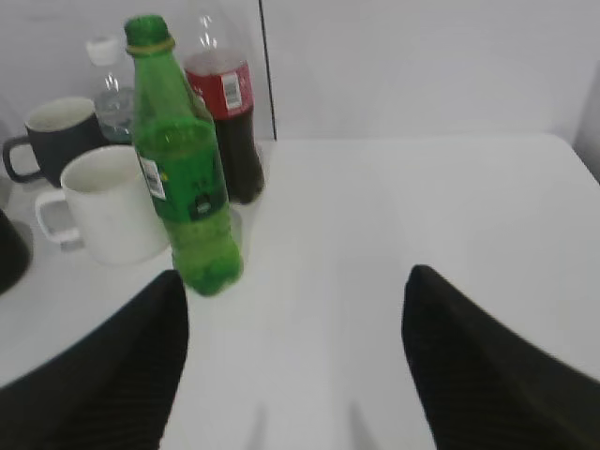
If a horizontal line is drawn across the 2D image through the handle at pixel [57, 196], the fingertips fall below it.
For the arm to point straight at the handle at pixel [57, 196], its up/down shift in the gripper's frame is 0.084 m down.
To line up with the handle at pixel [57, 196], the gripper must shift left.
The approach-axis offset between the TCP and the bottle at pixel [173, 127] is 0.188 m.
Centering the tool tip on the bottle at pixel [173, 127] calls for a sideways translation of 0.074 m left.
